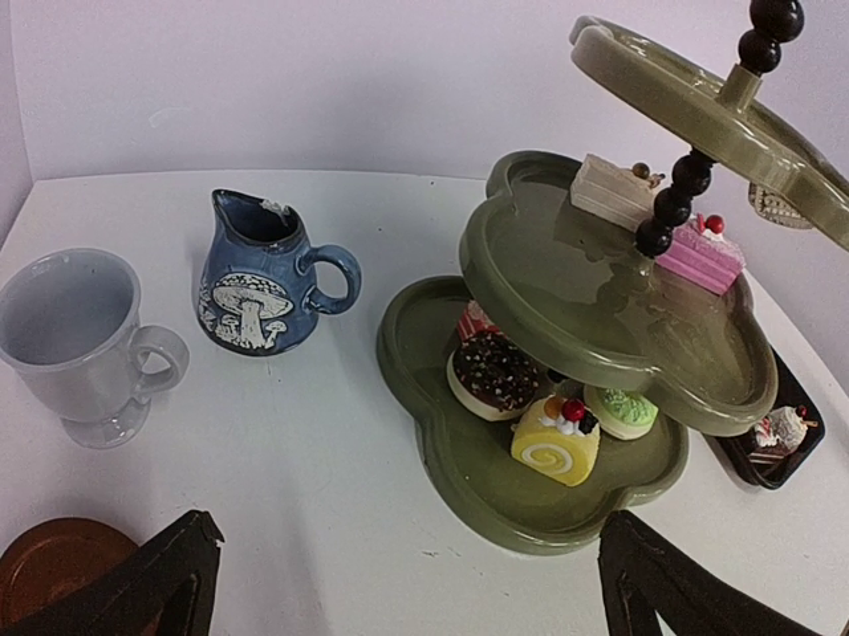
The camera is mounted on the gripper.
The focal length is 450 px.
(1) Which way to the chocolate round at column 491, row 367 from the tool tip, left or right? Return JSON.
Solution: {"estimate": "right"}
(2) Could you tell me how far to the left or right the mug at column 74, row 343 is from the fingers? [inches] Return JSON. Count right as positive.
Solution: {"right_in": -7.9}
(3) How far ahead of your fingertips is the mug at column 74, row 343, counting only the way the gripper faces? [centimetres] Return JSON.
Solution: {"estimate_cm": 12.7}
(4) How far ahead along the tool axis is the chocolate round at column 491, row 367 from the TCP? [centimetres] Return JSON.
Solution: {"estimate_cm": 20.5}
